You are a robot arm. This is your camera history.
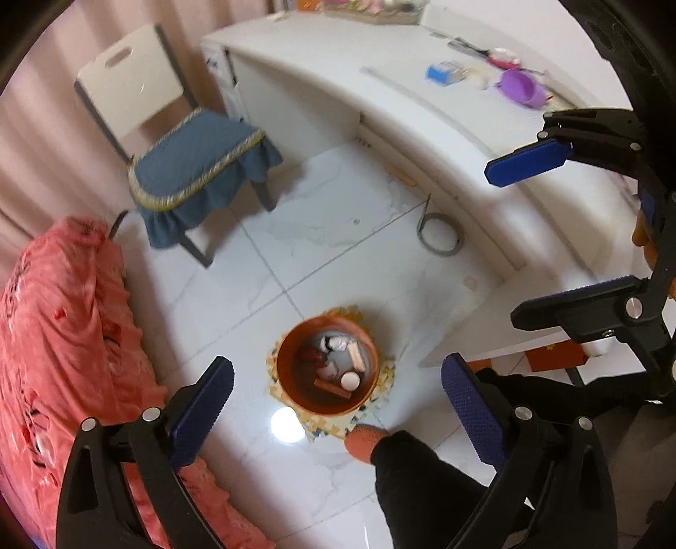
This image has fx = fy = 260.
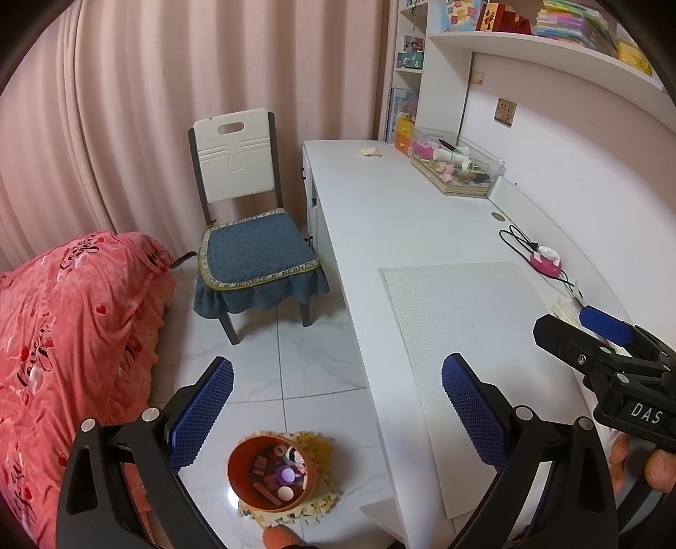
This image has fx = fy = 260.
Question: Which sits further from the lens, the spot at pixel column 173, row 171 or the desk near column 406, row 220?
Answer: spot at pixel column 173, row 171

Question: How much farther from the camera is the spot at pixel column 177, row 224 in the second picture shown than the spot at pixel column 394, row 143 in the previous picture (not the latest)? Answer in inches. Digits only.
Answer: 10

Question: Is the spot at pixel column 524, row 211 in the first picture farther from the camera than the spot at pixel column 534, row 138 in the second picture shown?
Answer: no

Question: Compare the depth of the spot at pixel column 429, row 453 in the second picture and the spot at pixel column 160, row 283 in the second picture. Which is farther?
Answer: spot at pixel column 160, row 283 in the second picture

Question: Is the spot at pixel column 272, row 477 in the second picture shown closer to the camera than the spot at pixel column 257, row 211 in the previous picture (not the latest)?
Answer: yes

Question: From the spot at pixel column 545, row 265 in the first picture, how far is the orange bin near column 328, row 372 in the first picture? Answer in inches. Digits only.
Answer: 25

